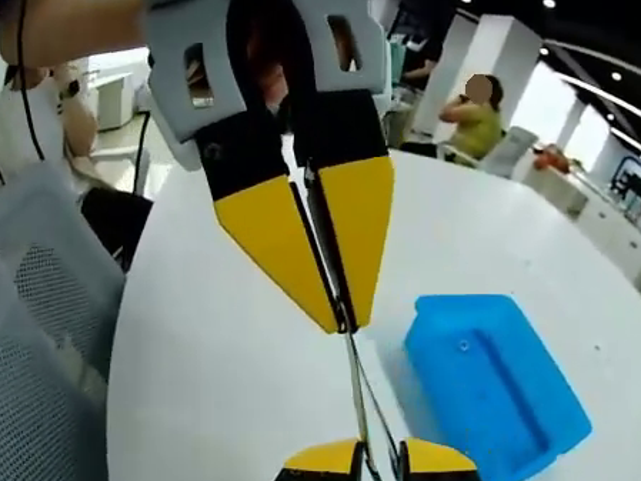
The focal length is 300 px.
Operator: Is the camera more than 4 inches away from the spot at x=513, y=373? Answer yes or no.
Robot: yes
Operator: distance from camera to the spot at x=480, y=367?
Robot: The depth is 9.6 inches.
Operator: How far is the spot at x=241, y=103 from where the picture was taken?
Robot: Close to 3.0 inches.
